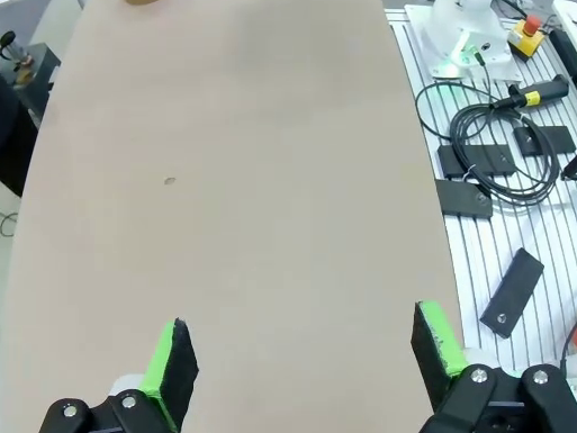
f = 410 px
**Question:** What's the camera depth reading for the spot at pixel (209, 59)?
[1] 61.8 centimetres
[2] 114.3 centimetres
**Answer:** 1

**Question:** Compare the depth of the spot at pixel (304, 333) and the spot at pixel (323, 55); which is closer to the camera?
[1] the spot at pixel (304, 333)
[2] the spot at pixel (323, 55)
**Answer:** 1

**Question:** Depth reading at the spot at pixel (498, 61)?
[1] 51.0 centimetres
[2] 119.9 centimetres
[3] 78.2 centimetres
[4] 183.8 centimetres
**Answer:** 3

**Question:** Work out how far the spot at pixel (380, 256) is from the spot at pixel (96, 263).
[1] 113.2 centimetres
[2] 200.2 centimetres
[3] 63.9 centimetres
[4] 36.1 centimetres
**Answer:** 4

